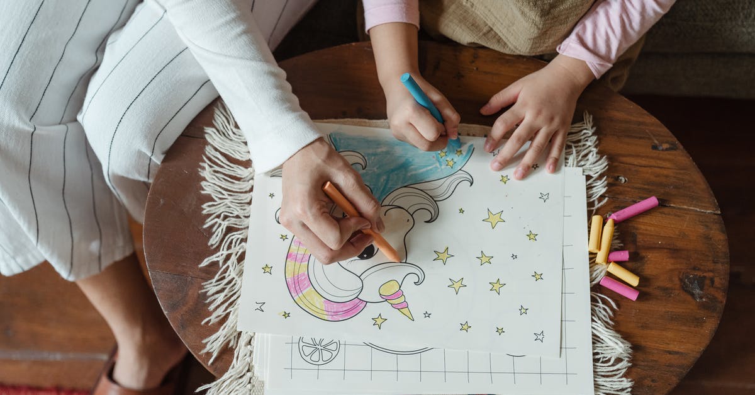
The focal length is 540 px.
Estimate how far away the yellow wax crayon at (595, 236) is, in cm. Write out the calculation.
Edges: (598, 215), (592, 253)
Actual size ≈ 4.4 cm
Size in the image = √((598 - 592)² + (253 - 215)²) = 38 px
Depth = focal length × actual size / size in the image = 540 × 4.4 / 38 = 62.5 cm
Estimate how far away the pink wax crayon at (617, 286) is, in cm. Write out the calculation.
Edges: (601, 279), (638, 296)
Actual size ≈ 4.6 cm
Size in the image = √((638 - 601)² + (296 - 279)²) = 41 px
Depth = focal length × actual size / size in the image = 540 × 4.6 / 41 = 60.6 cm
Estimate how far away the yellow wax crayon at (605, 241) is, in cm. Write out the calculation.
Edges: (611, 219), (600, 263)
Actual size ≈ 5.3 cm
Size in the image = √((611 - 600)² + (263 - 219)²) = 45 px
Depth = focal length × actual size / size in the image = 540 × 5.3 / 45 = 63.6 cm
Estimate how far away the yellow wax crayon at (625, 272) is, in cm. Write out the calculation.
Edges: (607, 264), (638, 283)
Actual size ≈ 4.1 cm
Size in the image = √((638 - 607)² + (283 - 264)²) = 36 px
Depth = focal length × actual size / size in the image = 540 × 4.1 / 36 = 61.5 cm
